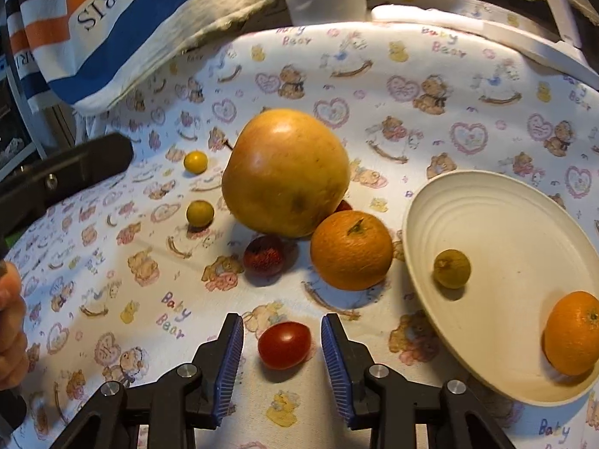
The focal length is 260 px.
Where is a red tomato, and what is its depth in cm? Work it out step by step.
Position in the image: (284, 343)
Endpoints: (258, 352), (311, 338)
Apparent span = √((311 − 258)² + (352 − 338)²) = 55 px
Real span ≈ 2.7 cm
Distance from the camera = focal length × real span / apparent span = 260 × 2.7 / 55 = 12.8 cm
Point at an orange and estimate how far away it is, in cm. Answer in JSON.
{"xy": [351, 252], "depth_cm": 13.5}
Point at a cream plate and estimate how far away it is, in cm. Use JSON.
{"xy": [502, 332], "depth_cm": 11.1}
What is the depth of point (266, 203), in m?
0.145
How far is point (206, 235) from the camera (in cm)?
21.6
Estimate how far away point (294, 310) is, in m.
0.155
